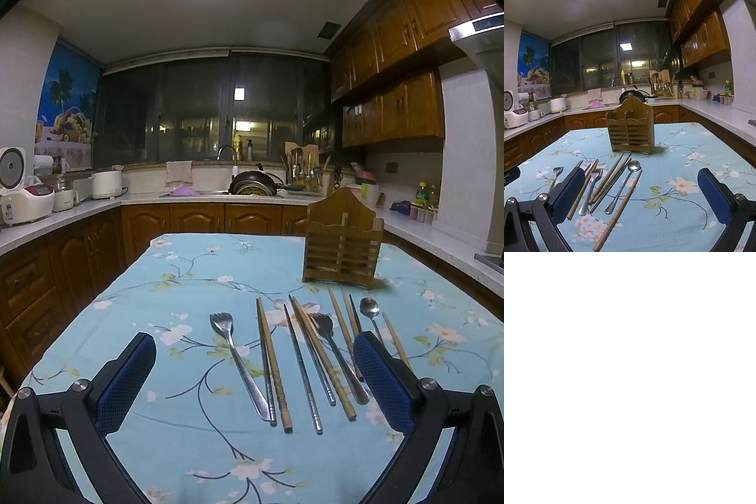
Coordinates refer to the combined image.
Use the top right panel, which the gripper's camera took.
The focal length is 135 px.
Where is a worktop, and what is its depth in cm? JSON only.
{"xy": [736, 121], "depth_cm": 50.2}
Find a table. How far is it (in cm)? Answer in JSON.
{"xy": [693, 145], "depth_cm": 45.1}
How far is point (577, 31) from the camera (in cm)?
178.5
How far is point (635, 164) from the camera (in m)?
0.357
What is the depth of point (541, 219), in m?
0.041
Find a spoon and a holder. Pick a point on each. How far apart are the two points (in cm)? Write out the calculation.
Spoon: at (624, 182), depth ≈ 29.6 cm
Holder: at (630, 130), depth ≈ 42.9 cm
Offset in the image plane ≈ 12.2 cm
Depth offset = 42.9 − 29.6 = 13.3 cm
Straight-line distance = √(offset in the image plane² + depth offset²) = √(12.2² + 13.3²) = 18.0 cm
